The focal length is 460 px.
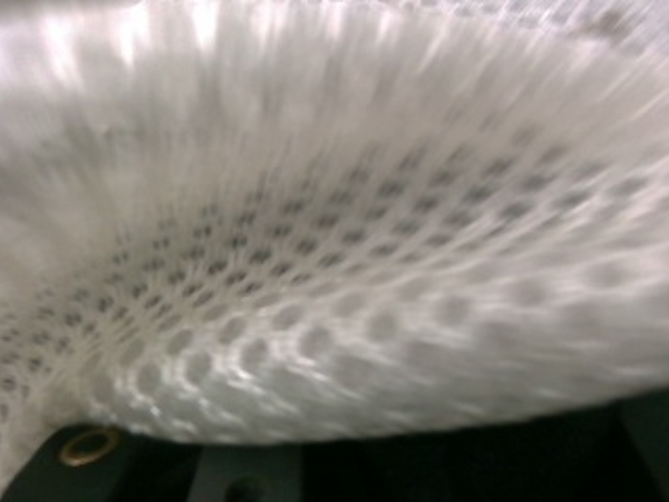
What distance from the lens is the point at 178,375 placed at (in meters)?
0.07

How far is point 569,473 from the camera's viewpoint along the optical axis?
0.07m

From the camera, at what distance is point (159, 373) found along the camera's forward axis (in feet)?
0.23

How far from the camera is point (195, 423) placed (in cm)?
6.9

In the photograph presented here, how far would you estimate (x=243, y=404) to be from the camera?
0.219 ft

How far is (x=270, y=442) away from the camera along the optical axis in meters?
0.07
